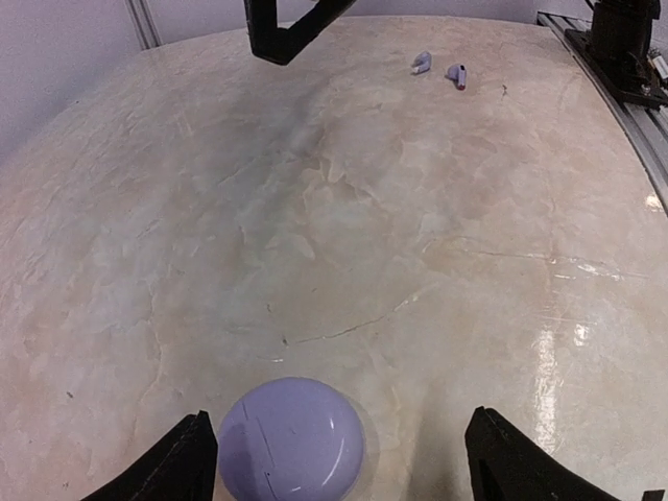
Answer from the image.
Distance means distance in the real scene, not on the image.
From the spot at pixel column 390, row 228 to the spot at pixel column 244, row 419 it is eleven centimetres.
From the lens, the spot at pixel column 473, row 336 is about fourteen centimetres away.
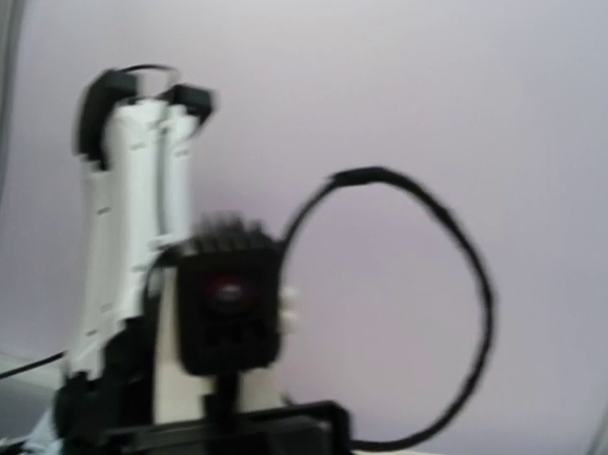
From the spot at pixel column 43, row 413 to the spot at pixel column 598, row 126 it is eighty-four centimetres.
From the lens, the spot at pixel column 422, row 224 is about seventy-one centimetres away.
